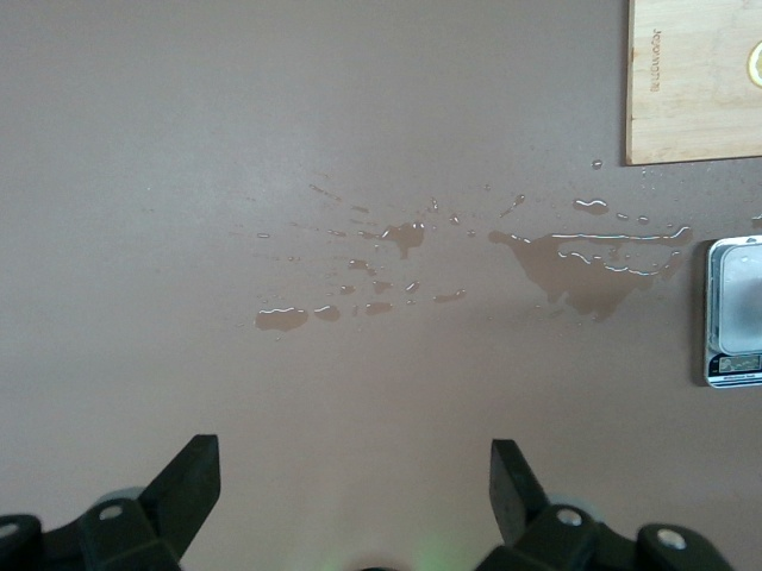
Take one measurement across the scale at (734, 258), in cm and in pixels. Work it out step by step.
Real size ≈ 20.3 cm
Edges: (733, 238), (733, 387)
Apparent size = 387 - 238 = 149 px
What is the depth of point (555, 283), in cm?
61.8
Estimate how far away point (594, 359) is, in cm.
63.7
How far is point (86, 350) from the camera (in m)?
0.649
